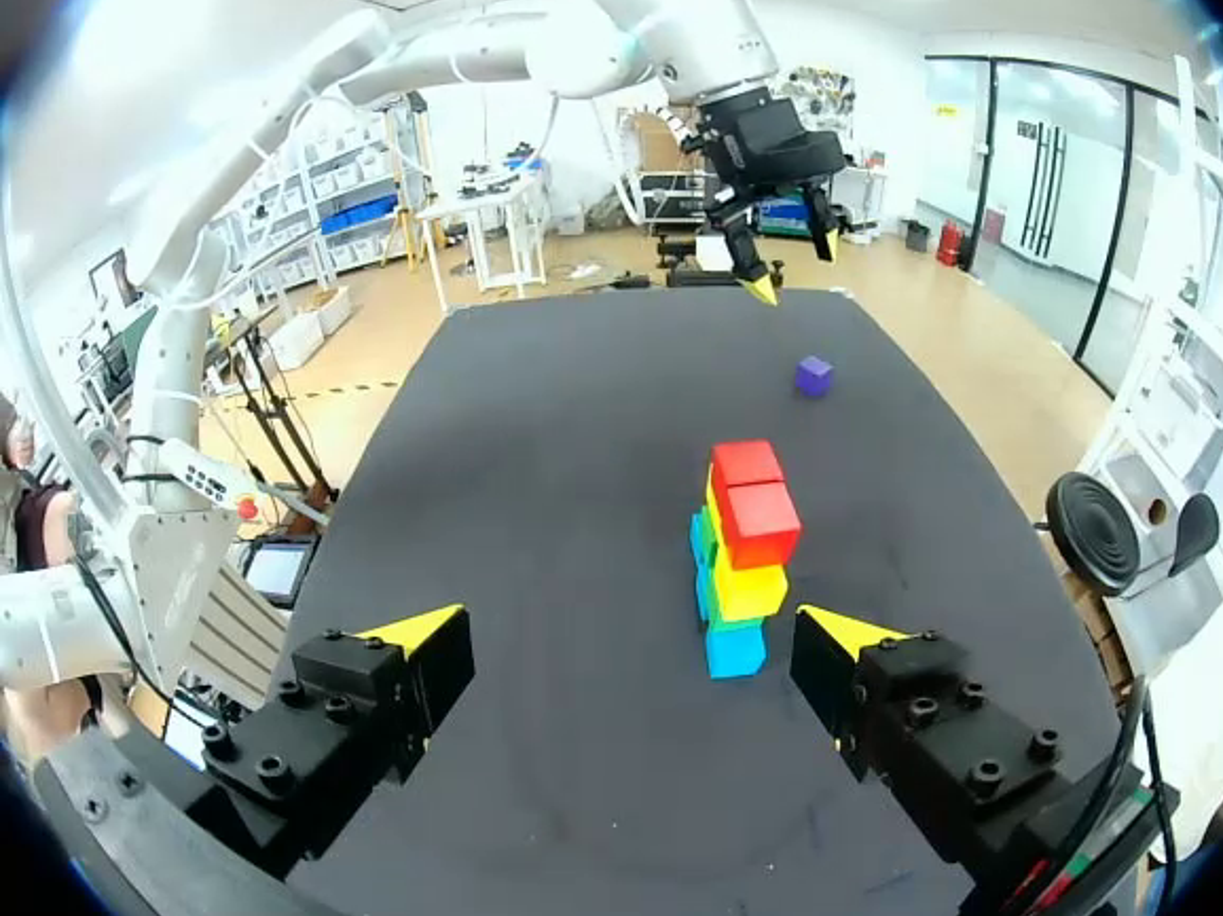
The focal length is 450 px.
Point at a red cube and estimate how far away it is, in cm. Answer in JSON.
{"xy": [758, 515], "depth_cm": 20.3}
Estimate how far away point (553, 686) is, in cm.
25.1
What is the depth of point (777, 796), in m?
0.193
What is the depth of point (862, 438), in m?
0.418
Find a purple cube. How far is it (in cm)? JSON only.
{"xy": [811, 375], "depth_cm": 46.1}
